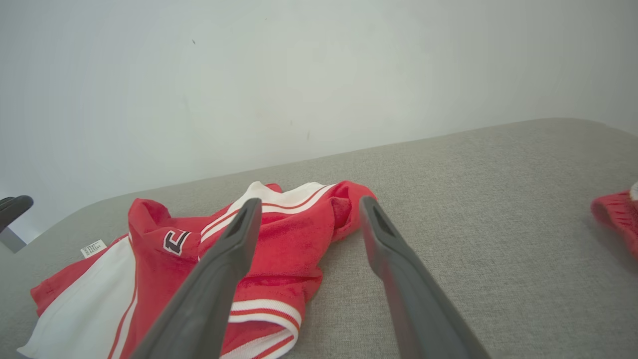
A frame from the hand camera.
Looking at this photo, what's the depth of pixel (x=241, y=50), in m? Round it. Roughly 0.51 m.
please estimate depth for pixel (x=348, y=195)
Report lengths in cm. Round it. Roughly 23 cm.
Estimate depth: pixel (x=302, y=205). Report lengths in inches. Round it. Roughly 10 in.
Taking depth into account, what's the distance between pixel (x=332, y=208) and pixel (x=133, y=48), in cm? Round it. Roughly 64 cm.
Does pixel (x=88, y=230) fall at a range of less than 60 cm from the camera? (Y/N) Y.
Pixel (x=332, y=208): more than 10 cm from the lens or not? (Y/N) Y.
